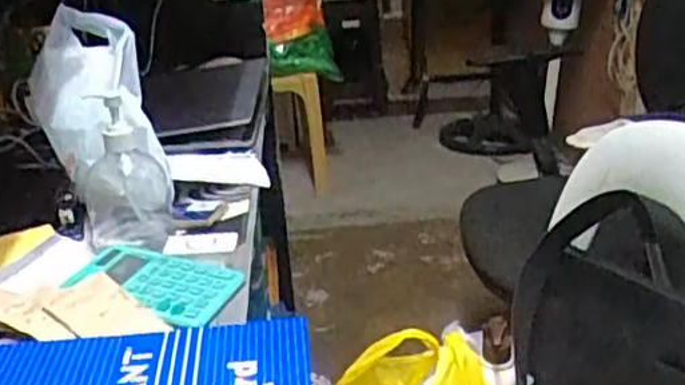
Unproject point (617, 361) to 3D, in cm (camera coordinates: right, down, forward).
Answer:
(27.5, 16.9, 80.4)

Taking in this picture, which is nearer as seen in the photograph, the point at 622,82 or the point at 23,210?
the point at 23,210

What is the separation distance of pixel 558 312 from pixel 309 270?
4.504ft

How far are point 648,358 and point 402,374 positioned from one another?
0.251m

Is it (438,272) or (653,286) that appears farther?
(438,272)

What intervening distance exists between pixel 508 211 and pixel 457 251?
64.1cm

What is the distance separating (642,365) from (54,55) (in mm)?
719

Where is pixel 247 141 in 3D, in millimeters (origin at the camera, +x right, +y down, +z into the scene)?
(-133, -72, 1141)

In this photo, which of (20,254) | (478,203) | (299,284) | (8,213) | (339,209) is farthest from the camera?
(339,209)

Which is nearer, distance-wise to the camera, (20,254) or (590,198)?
(20,254)

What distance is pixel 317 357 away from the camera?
6.145 ft

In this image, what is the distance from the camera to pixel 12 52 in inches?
61.44

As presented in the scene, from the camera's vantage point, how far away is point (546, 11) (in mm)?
2666

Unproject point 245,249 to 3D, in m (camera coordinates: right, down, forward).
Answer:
(-0.102, 0.059, 0.847)

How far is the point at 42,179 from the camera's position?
1.074m

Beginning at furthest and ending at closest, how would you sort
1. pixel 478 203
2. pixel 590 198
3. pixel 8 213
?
pixel 478 203, pixel 8 213, pixel 590 198

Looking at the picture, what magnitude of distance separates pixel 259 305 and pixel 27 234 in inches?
22.44

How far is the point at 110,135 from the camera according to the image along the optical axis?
0.818 meters

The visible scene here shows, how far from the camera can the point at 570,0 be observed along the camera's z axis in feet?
8.906

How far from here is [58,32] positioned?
97.5 cm

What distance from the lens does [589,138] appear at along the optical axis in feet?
3.990

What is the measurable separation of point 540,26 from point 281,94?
0.880m

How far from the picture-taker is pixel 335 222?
240.4 cm
